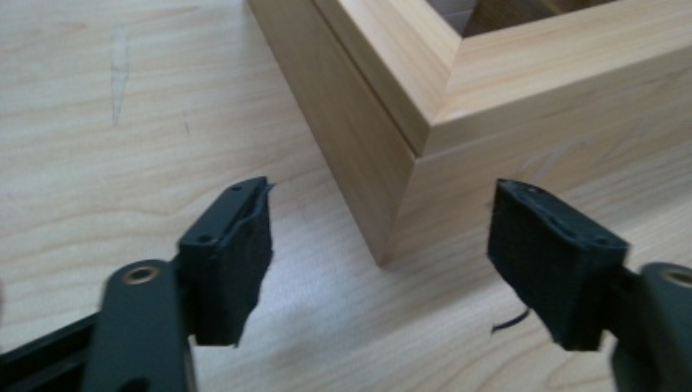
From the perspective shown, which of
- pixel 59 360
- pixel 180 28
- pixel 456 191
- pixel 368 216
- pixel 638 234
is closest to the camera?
pixel 59 360

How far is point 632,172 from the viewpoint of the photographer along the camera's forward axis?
0.183 metres

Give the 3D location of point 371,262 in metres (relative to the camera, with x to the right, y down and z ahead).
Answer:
(0.011, 0.028, 0.151)

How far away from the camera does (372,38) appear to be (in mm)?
101

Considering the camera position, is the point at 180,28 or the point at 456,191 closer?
the point at 456,191

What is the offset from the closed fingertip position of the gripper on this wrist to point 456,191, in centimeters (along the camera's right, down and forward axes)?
(2.7, -0.9, 0.5)

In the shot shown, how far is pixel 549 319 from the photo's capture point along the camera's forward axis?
78 mm

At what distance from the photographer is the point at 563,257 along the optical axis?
2.85 inches

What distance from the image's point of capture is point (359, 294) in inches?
5.64

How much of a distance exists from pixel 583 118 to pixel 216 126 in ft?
0.535

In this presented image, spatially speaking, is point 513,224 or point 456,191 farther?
point 456,191

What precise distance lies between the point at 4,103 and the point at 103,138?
0.201 ft

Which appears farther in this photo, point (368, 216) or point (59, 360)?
point (368, 216)

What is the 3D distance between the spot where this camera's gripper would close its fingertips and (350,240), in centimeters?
4.4

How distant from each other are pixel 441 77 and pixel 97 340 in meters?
0.092

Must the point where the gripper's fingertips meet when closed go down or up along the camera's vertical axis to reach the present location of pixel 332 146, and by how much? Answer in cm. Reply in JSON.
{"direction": "up", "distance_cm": 3.0}

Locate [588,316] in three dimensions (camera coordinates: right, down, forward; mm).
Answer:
(49, 24, 71)

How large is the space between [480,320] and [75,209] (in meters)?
0.180

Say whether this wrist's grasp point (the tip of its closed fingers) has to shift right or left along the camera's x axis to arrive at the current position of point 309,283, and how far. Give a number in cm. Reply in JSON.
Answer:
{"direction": "left", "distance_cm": 2.5}

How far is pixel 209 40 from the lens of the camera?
22.4 cm

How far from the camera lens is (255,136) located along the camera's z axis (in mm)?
184

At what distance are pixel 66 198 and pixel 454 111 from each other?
0.561 ft

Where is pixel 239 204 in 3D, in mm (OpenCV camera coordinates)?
(-25, 2, 82)

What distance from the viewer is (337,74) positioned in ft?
0.424

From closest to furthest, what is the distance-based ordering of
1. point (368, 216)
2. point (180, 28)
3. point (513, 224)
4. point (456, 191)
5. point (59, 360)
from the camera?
point (59, 360) < point (513, 224) < point (456, 191) < point (368, 216) < point (180, 28)

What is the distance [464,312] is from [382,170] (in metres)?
0.070

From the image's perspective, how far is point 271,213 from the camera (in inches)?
6.33
